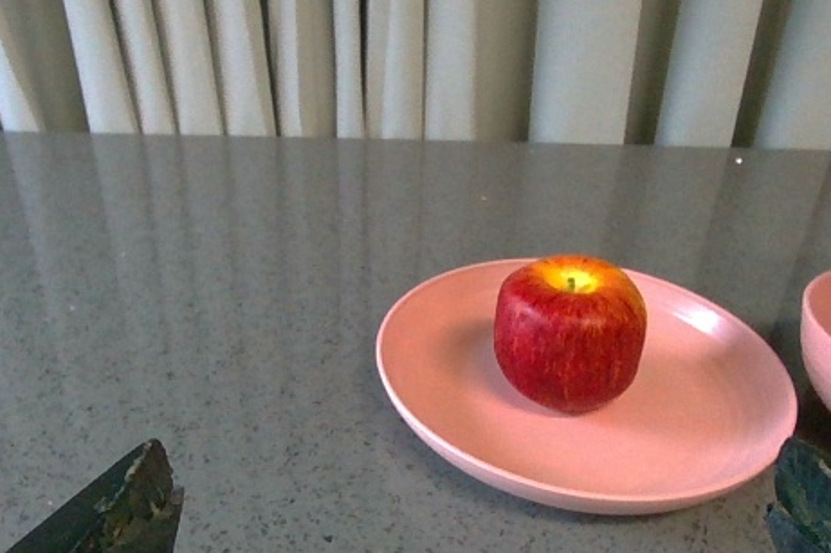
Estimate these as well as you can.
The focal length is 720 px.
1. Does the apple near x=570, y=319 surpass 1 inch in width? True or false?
true
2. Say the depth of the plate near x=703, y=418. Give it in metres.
0.335 metres
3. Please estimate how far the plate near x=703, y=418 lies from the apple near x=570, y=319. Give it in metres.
0.091 metres
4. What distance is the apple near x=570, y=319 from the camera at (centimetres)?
30.3 centimetres
